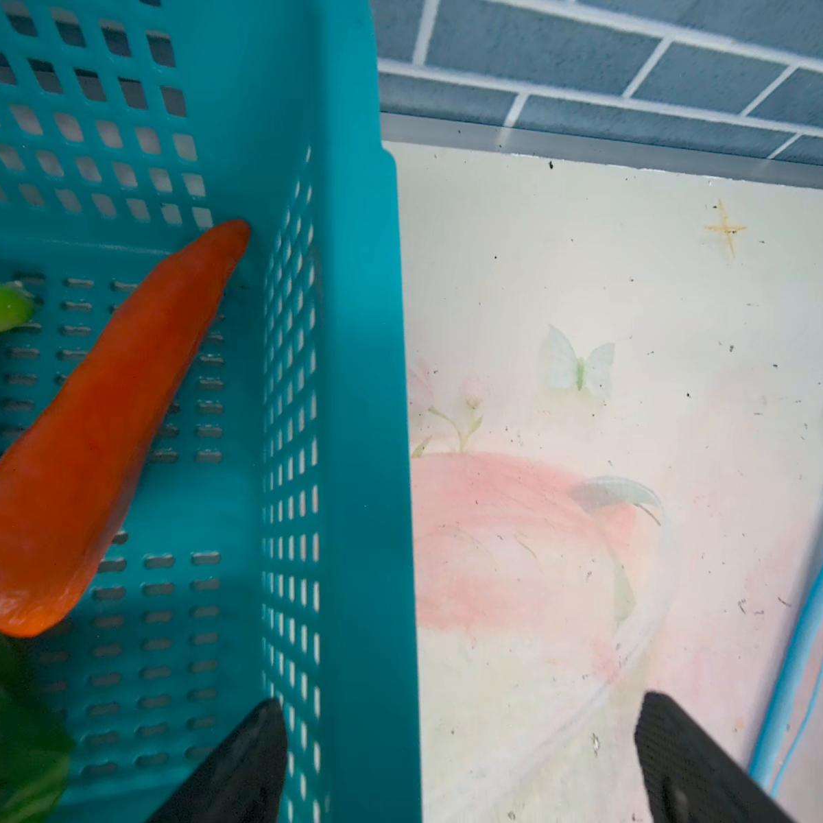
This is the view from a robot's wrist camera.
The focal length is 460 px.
best vertical move in the frame to get closer to the orange carrot @ (28,541): up
Keeping the gripper fixed, to line up with it the orange carrot @ (28,541) would have to be pushed in this view to the right.
Side of the gripper the teal basket @ (42,141) is on (as seen in the image): left
best vertical move in the frame to get away from the teal basket @ (42,141): down
